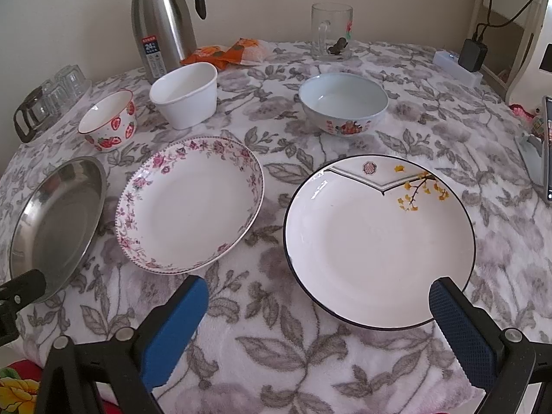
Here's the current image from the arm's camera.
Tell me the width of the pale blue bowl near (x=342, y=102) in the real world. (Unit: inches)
That'd be about 4.4 inches.

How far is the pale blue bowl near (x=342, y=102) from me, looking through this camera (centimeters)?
The pale blue bowl near (x=342, y=102) sits about 35.4 centimeters away.

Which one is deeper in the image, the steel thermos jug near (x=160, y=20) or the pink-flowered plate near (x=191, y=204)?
My answer is the steel thermos jug.

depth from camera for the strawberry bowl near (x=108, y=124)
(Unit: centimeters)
It's 29.6 centimeters away.

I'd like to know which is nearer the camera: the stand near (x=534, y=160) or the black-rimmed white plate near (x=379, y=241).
The black-rimmed white plate is closer.

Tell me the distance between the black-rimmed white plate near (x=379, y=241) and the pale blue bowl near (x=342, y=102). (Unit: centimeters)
Just about 20.5 centimeters.

